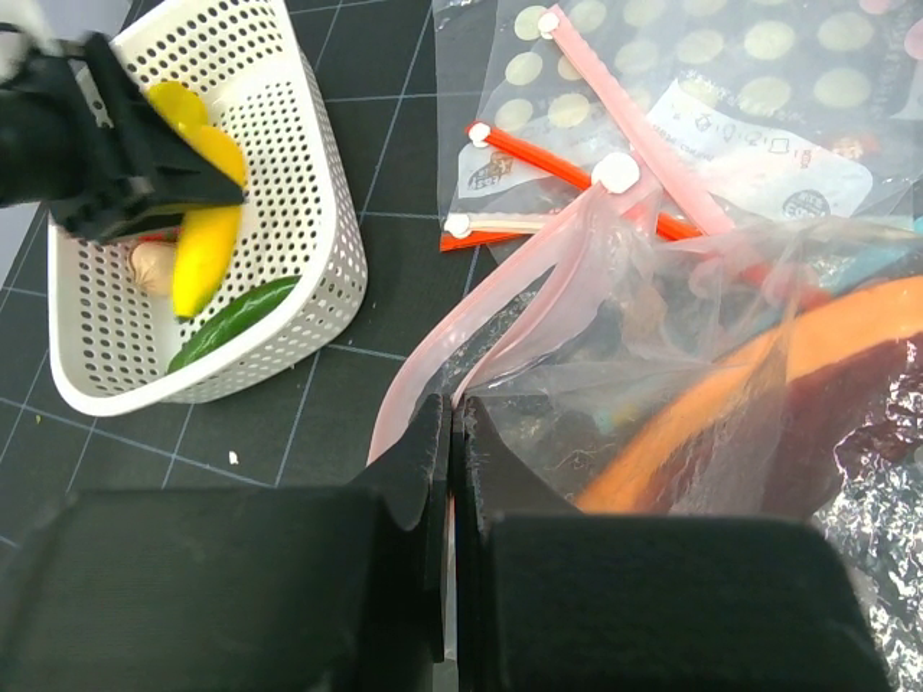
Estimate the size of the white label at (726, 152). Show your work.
True span ≈ 13.2 cm
Edge pixels: (649, 119), (855, 209)
Apparent span = √((855 - 649)² + (209 - 119)²) = 225 px
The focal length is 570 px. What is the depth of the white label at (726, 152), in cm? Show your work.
Depth = focal length × true span / apparent span = 570 × 13.2 / 225 = 33.4 cm
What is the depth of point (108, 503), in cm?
3.4
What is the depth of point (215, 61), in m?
0.514
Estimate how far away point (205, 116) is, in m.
0.508
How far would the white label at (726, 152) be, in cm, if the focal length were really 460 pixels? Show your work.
Depth = focal length × true span / apparent span = 460 × 13.2 / 225 = 27.0 cm
